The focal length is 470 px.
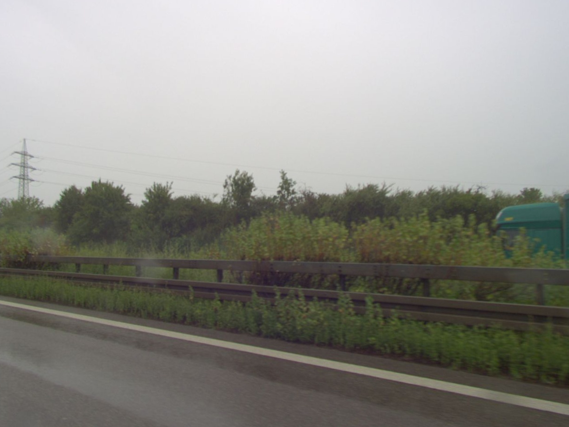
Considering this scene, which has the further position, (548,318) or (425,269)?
(425,269)

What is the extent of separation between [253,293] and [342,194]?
104ft

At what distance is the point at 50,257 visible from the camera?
41.2 feet

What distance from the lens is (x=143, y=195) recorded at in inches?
1949

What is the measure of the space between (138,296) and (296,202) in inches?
1194

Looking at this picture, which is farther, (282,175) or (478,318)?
(282,175)

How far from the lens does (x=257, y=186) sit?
4417 centimetres

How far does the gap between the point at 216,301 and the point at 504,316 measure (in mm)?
5264

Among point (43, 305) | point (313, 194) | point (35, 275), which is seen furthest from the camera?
point (313, 194)

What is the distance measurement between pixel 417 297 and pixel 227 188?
39.1 m

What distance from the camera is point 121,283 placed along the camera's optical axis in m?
10.3

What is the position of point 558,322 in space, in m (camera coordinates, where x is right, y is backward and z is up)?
(2.97, -5.38, -1.16)

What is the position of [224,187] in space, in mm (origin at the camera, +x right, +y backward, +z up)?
(-5867, -45006, 2489)

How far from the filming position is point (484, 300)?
5.92 m

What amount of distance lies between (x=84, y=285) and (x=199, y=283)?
149 inches

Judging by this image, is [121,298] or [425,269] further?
[121,298]

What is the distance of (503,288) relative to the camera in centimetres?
633

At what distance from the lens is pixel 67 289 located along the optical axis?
11167mm

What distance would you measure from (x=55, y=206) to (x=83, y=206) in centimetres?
368

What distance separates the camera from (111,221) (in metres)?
54.8

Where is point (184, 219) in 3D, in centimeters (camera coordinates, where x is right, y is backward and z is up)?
(-1036, -4737, -61)

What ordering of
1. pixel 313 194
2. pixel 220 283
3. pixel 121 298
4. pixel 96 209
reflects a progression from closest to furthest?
1. pixel 220 283
2. pixel 121 298
3. pixel 313 194
4. pixel 96 209

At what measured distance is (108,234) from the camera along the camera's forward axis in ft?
181
